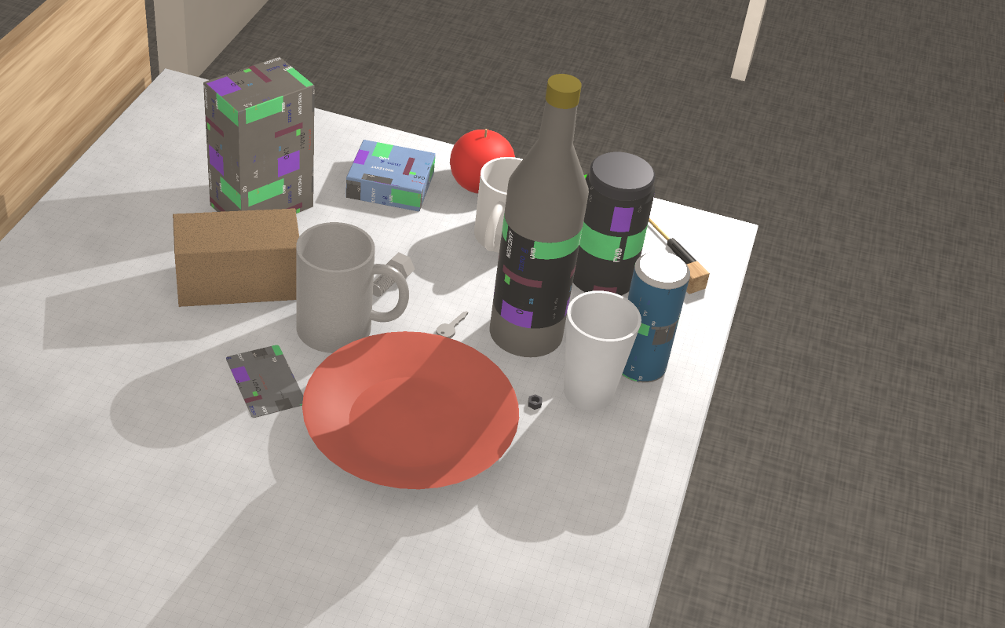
Looking at this photo, is the spot at <285, 403> farther from the camera than the box @ <390, 175>? Answer yes or no. Answer: no
What's the distance between the box @ <390, 175> and the plate @ <411, 410>? Answer: about 0.34 m
If I'm looking through this camera, how far away is the spot at <585, 550>? Answer: about 1.21 m
what is distance of the spot at <233, 522> to the camera Answer: about 1.19 m
Which one's further back, the bottle @ <541, 232> or the spot at <338, 204>? Answer: the spot at <338, 204>
Tell me the distance between the camera and the plate @ <411, 410>. Answer: about 1.31 m
i need the depth for the spot at <826, 278> Answer: about 2.51 m
Tell me the distance from the viewpoint to the spot at <590, 275>. Answer: about 1.44 m
